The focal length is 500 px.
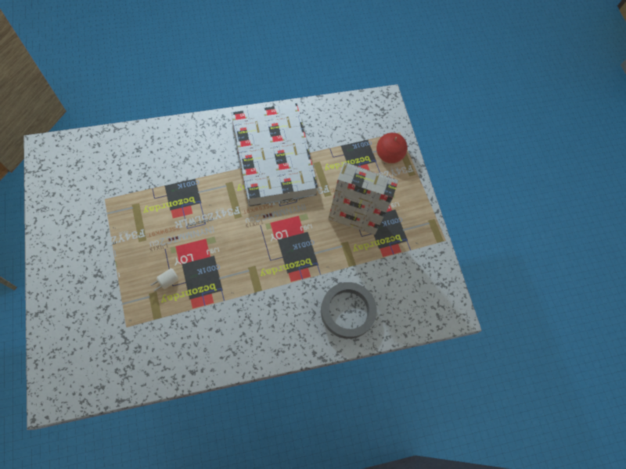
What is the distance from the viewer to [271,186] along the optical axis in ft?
3.295

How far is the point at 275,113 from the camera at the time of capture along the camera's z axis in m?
1.071

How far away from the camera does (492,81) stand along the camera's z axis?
2.228 meters

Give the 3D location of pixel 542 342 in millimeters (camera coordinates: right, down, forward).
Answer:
(829, 391, 1793)

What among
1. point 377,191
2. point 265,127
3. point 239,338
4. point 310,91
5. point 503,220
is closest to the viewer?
point 377,191

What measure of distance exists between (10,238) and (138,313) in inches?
46.22

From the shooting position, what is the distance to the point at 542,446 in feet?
5.444

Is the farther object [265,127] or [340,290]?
[265,127]

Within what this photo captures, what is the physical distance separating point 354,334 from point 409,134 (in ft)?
1.569

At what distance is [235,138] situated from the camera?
3.504ft

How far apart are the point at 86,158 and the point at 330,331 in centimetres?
62.1

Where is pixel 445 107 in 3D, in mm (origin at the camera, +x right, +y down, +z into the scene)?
(576, -552, 2156)

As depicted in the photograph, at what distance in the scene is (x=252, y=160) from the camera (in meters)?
1.024

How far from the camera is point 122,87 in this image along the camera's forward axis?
208.0cm

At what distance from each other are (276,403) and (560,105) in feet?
5.768

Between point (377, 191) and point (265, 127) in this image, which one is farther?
point (265, 127)

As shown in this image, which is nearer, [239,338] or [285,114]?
[239,338]

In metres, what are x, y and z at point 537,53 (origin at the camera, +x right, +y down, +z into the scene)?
(1.046, -0.842, 2.309)

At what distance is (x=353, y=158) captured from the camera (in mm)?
1084

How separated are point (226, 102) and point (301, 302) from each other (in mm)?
1366

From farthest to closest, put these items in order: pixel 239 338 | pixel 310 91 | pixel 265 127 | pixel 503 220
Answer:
pixel 310 91 → pixel 503 220 → pixel 265 127 → pixel 239 338

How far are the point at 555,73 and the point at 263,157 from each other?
183.0cm

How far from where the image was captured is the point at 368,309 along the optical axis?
93.9 centimetres
